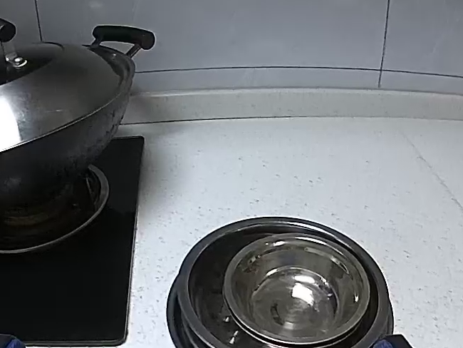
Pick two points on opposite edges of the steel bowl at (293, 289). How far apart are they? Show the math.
True size ~ 13.1 cm
Edge pixels: (222, 291), (370, 291)
Size in pixels = 370 - 222 = 148 px
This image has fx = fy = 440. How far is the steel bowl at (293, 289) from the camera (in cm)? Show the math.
Depth = focal length * true size / size in pixels = 440 * 13.1 / 148 = 38.9 cm
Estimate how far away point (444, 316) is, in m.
0.39
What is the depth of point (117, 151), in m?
0.67
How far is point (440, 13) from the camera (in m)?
0.64
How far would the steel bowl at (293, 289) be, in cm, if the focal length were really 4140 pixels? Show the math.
Depth = focal length * true size / size in pixels = 4140 * 13.1 / 148 = 366.4 cm
